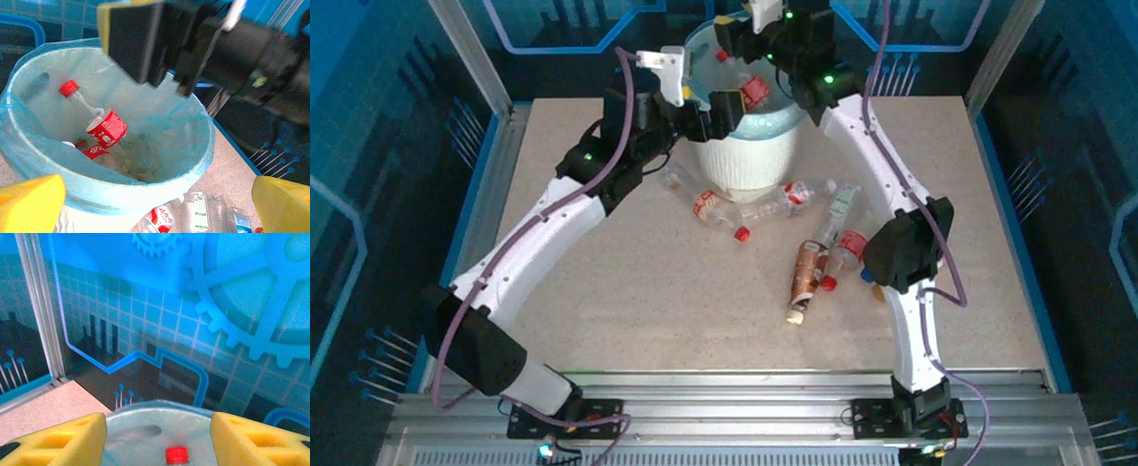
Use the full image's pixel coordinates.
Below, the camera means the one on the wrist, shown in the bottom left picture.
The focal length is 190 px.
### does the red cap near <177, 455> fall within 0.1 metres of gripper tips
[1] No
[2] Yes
1

